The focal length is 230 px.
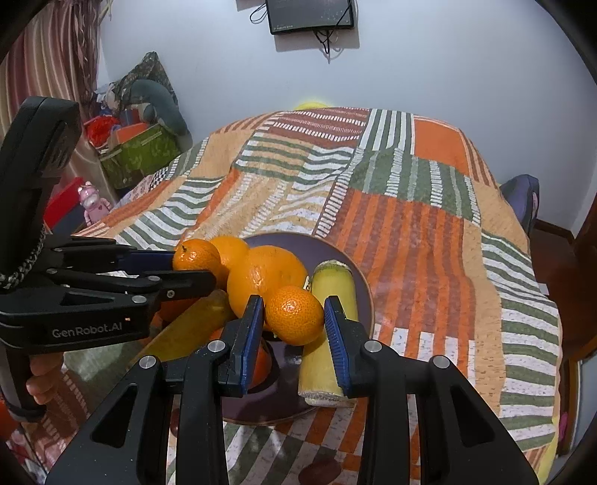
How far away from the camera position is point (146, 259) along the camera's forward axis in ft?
0.481

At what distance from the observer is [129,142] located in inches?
40.22

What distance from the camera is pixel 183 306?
0.181 meters

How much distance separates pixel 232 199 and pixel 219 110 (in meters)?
1.193

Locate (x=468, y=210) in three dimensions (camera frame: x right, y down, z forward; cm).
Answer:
(24.7, -5.2, 25.2)

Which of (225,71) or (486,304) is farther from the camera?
(225,71)

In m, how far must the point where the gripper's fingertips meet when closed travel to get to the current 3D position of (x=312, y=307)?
0.017

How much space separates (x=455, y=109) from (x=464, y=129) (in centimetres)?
12.0

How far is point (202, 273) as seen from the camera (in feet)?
0.459

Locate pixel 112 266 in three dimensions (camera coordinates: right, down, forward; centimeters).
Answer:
(-13.3, 1.4, 13.3)

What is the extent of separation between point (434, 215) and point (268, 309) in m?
0.249

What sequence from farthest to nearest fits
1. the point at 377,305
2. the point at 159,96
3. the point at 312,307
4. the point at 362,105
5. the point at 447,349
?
the point at 159,96
the point at 362,105
the point at 377,305
the point at 447,349
the point at 312,307

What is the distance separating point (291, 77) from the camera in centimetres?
95.2

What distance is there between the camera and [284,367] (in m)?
0.163

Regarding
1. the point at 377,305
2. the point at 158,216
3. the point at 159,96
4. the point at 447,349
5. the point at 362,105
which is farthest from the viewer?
the point at 159,96

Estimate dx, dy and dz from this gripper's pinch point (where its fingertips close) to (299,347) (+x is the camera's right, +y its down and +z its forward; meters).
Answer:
(0.004, 0.044, 0.044)

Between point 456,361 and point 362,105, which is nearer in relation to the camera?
point 456,361

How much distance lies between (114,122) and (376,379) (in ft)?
5.912

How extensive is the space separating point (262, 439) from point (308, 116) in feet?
1.738

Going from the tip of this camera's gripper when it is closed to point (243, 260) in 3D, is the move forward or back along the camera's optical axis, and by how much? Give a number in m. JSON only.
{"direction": "forward", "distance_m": 0.045}

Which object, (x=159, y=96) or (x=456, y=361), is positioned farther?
(x=159, y=96)

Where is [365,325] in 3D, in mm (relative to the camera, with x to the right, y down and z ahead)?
(56, 59, 163)

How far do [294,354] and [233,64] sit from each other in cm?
138.8

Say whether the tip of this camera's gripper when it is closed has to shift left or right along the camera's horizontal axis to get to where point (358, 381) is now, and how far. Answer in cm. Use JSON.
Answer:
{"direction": "right", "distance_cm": 2.1}

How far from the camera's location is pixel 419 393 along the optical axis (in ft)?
0.197

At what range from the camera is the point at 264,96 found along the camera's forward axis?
3.510 ft

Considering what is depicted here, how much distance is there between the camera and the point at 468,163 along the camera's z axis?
0.322 metres
